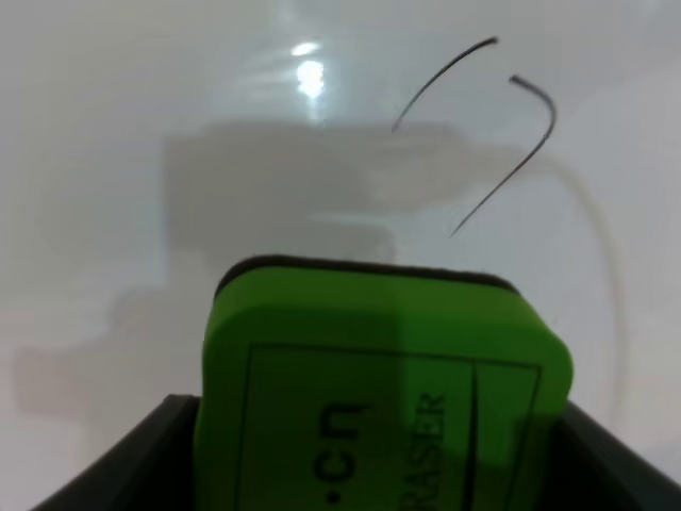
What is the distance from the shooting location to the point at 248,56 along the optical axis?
0.227 meters

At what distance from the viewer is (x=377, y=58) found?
0.231m

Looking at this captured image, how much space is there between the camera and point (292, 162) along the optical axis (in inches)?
9.31

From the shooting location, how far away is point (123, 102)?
8.95 inches

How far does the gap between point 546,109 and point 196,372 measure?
0.165 meters

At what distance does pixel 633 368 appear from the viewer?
0.268m

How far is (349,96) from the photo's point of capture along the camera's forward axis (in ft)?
0.763

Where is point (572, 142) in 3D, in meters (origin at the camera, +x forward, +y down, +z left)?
(0.243, -0.041, -0.087)

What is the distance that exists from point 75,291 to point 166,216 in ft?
0.145

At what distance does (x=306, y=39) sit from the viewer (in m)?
0.227

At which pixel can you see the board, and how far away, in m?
(161,106), 0.229 m

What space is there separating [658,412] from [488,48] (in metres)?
0.167

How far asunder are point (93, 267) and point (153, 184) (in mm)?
39

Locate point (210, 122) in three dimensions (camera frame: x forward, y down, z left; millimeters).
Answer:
(231, -46, 46)

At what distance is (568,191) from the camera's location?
0.248 meters

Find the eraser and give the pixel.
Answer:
(383, 395)
